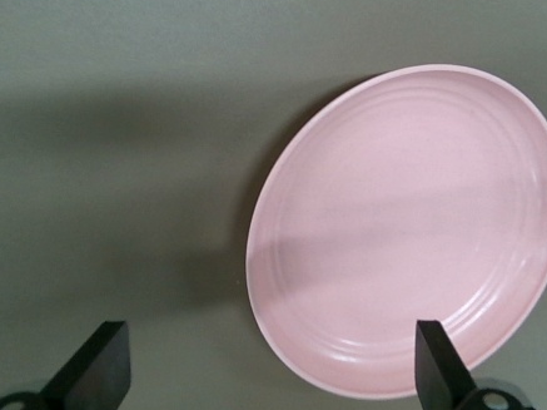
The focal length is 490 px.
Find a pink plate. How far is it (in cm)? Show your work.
Position in the image: (413, 205)
Edge pixels: (280, 357), (532, 104)
Size in the image = √((532 - 280)² + (357 - 104)²) = 357 px
True size ≈ 19.4 cm
Distance = focal length × true size / size in the image = 490 × 19.4 / 357 = 26.6 cm
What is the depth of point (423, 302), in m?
0.306
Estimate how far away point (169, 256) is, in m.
0.252
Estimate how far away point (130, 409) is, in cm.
26.6
